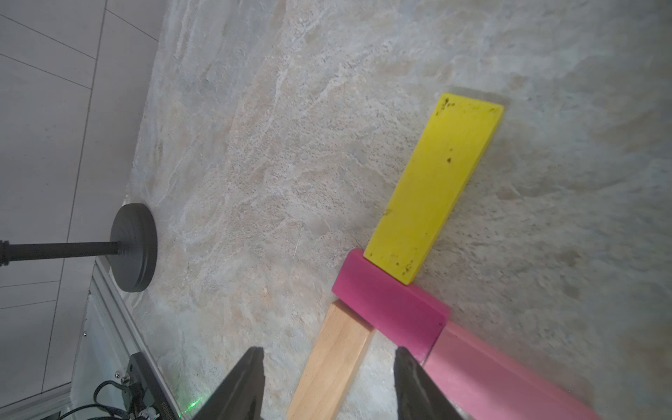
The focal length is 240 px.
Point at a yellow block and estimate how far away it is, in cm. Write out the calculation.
Location: (463, 121)
Endpoints: (404, 169), (458, 197)
Size in the image = sqrt((458 - 404)^2 + (197 - 169)^2) = 61 px
Actual size: about 3.0 cm
Depth = focal length * actual size / size in the image = 240 * 3.0 / 61 = 11.8 cm
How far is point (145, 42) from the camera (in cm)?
36.6
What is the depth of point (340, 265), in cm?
16.5
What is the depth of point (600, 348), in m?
0.098
